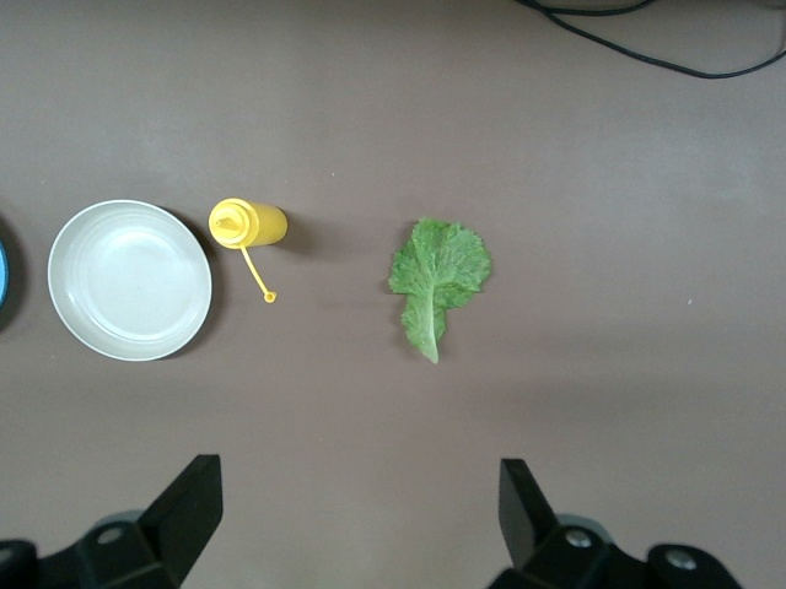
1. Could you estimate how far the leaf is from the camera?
578 millimetres.
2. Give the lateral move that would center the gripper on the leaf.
69 millimetres right.
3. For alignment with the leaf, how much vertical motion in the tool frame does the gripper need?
44 millimetres up.
